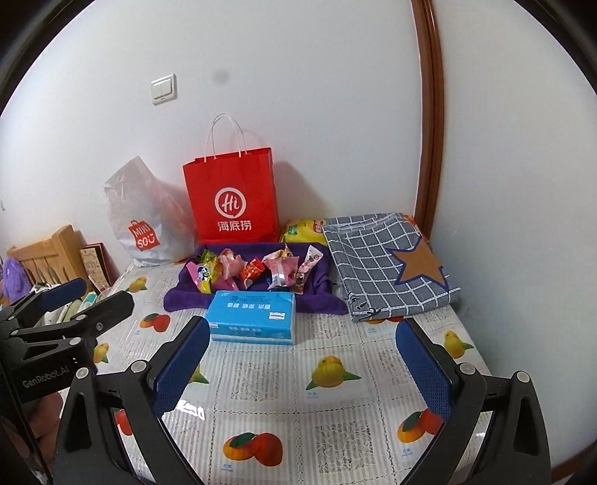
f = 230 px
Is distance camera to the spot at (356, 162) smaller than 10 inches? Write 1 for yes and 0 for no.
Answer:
0
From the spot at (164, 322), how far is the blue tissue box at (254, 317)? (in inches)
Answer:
roughly 9.0 inches
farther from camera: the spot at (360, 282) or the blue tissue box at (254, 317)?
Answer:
the spot at (360, 282)
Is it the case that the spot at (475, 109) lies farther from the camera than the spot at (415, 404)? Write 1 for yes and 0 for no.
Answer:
1
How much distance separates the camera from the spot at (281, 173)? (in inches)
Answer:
roughly 25.3 inches
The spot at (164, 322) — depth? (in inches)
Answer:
roughly 16.4 inches
